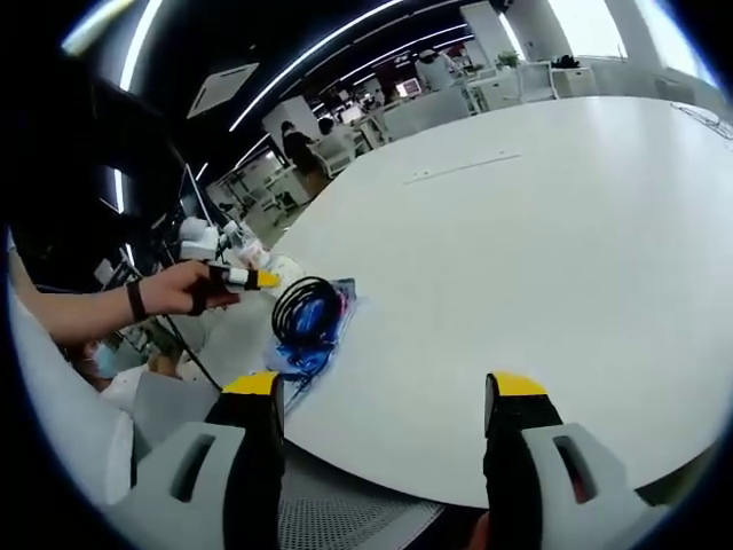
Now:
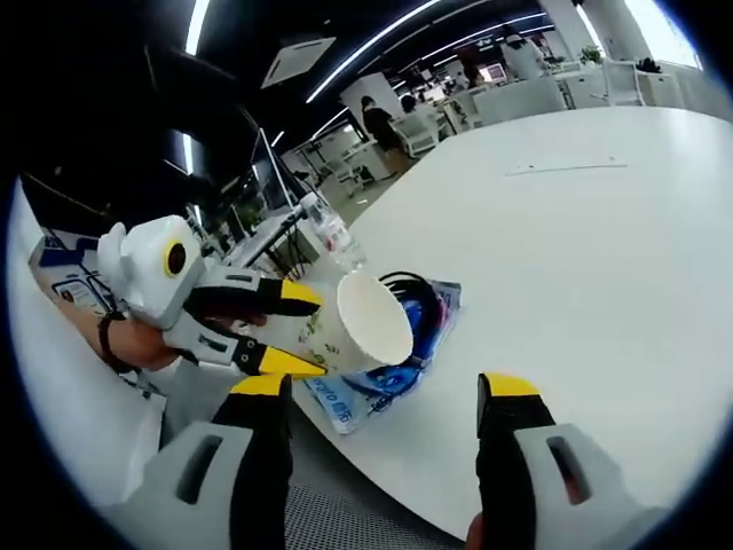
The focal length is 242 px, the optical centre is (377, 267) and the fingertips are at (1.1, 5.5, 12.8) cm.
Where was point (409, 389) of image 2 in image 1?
[323, 368]
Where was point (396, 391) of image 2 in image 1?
[314, 372]
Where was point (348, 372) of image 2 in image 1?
[272, 361]
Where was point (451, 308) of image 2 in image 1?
[349, 300]
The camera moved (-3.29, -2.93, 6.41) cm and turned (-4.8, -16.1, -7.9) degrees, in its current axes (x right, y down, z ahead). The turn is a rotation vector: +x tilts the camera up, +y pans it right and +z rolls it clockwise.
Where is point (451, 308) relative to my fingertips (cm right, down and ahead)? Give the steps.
Same point in image 1: (349, 300)
Lens distortion: too large to triangulate
Estimated depth ≈ 26.4 cm
Right of the camera ≈ 8.4 cm
Down from the camera ≈ 4.7 cm
From the fingertips = (right, down, depth) - fingertips = (8.4, 4.7, 26.4) - (1.1, 5.5, 12.8) = (7.3, -0.8, 13.6) cm
If I closed now, would that point be between the fingertips? no
